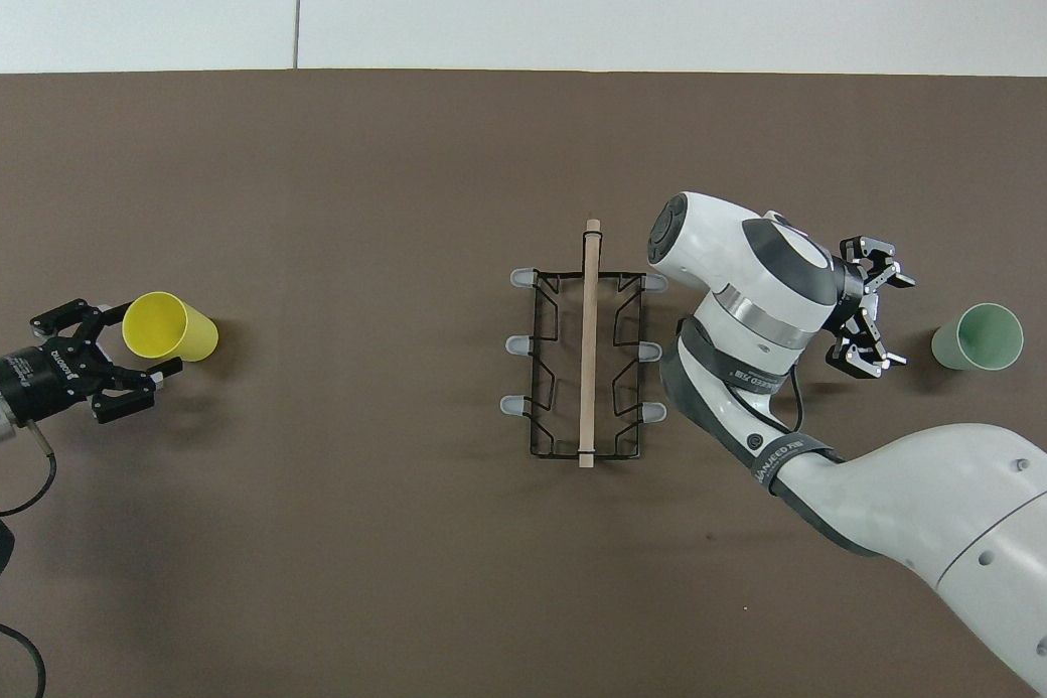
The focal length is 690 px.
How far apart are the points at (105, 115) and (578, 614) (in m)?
0.871
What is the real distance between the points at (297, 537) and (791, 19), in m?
0.915
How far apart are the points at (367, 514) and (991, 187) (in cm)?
88.5
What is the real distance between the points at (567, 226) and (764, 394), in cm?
38.6
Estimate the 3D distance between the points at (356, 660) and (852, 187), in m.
0.843
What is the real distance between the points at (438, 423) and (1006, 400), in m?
0.699
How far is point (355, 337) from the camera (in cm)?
86.4
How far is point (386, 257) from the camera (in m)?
0.879
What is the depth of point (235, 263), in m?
0.872
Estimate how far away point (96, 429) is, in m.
0.846
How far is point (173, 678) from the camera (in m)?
0.810
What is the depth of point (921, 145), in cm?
88.7
